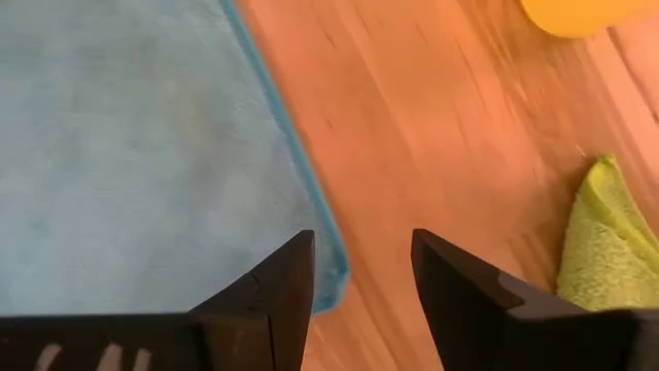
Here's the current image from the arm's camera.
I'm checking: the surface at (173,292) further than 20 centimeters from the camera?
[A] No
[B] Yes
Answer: A
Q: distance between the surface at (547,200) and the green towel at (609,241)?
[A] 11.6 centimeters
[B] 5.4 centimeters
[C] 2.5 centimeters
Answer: C
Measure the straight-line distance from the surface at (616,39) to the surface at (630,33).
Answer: 0.6 centimeters
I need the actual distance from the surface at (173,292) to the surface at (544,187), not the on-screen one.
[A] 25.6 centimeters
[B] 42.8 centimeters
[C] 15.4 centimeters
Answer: C
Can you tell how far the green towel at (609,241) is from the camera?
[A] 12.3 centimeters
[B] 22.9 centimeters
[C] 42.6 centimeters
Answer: A
